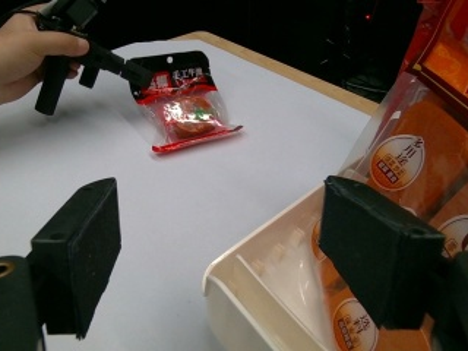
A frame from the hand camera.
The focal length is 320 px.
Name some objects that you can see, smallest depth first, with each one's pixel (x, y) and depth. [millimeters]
- orange snack package: [353, 328]; 189 mm
- white plastic bin: [265, 291]; 194 mm
- red black snack package: [183, 101]; 414 mm

